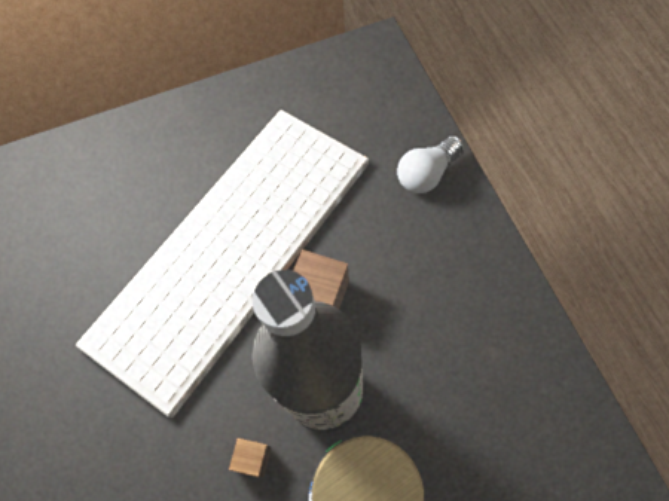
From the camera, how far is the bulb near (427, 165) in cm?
About 58.6 cm.
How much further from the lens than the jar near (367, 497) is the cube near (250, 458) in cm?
About 11.8 cm.
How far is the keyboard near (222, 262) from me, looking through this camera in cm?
About 58.6 cm.
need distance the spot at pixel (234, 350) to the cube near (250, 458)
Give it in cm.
About 11.8 cm.
